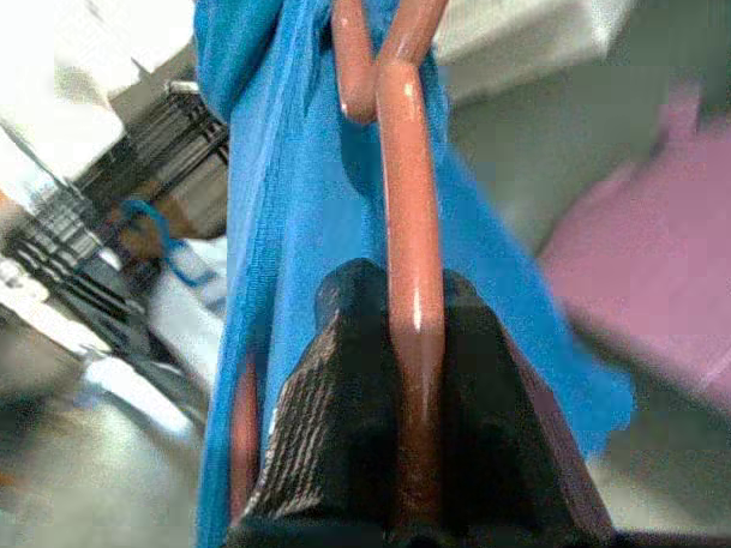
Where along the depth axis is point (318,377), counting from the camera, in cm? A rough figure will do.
6 centimeters
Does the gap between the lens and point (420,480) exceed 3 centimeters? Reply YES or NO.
YES
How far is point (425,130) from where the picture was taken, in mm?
80 millimeters
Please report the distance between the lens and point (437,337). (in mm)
68 millimeters
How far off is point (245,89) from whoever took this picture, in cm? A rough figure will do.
18 centimeters
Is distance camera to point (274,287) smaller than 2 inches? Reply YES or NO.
NO
